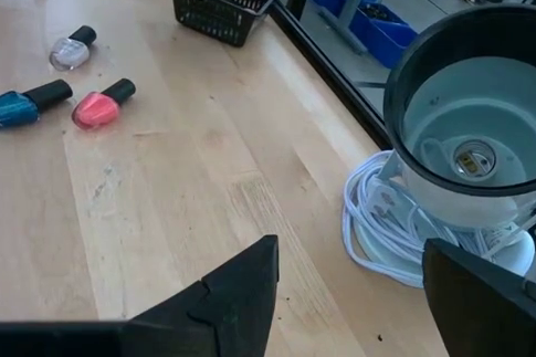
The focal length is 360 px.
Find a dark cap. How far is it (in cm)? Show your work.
Pixel: (48, 94)
Endpoints: (35, 101), (67, 84)
Size in pixels = sqrt((67 - 35)^2 + (101 - 84)^2) = 36 px
Real size ≈ 2.7 cm
Distance = focal length * real size / size in pixels = 360 * 2.7 / 36 = 27.0 cm
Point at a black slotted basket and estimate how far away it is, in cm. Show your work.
Pixel: (221, 11)
Endpoints: (176, 17), (263, 17)
Size in pixels = 263 - 176 = 87 px
Real size ≈ 11.0 cm
Distance = focal length * real size / size in pixels = 360 * 11.0 / 87 = 45.5 cm
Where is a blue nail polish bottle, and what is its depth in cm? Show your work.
Pixel: (13, 109)
Endpoints: (21, 93), (28, 124)
Size in pixels = sqrt((28 - 21)^2 + (124 - 93)^2) = 32 px
Real size ≈ 2.2 cm
Distance = focal length * real size / size in pixels = 360 * 2.2 / 32 = 24.8 cm
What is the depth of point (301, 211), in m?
0.300
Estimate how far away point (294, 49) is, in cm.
51.3
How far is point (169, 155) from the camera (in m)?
0.289
